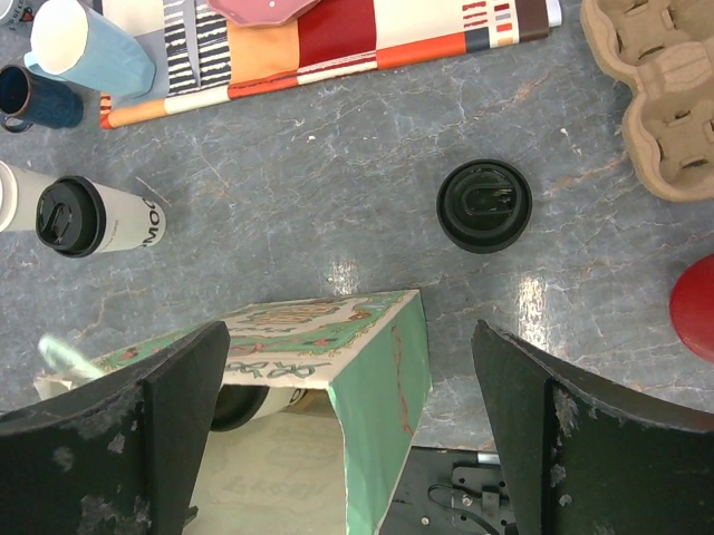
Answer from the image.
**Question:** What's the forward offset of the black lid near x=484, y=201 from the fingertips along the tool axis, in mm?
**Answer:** 231 mm

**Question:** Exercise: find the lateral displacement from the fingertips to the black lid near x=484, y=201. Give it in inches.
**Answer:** right by 4.9 in

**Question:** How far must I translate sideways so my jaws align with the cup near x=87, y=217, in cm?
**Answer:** left by 27.6 cm

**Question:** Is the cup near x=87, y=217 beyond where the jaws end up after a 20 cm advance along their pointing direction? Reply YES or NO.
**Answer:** YES

